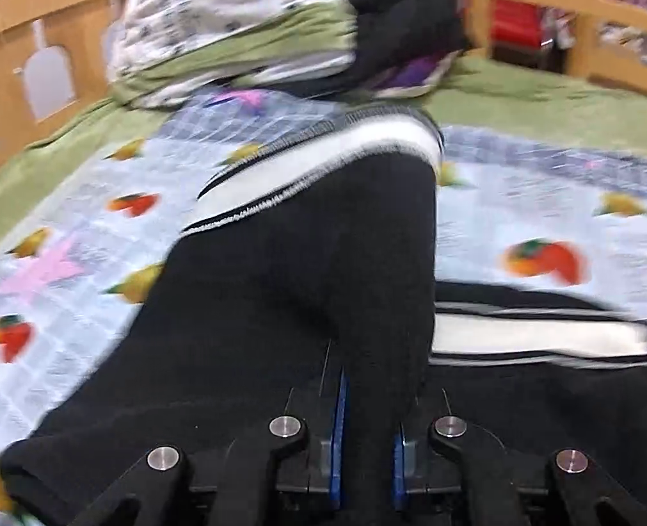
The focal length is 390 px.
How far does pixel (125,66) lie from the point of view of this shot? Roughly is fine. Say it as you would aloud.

seventy-nine centimetres

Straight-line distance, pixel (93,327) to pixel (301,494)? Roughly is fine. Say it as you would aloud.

thirty-three centimetres

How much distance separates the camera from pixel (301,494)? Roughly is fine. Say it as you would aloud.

seven centimetres

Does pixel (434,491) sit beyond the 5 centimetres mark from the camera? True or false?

true

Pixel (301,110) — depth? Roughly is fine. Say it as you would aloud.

sixty-four centimetres

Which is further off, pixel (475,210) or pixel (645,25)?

pixel (645,25)

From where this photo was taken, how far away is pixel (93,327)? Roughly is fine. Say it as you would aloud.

thirty-two centimetres

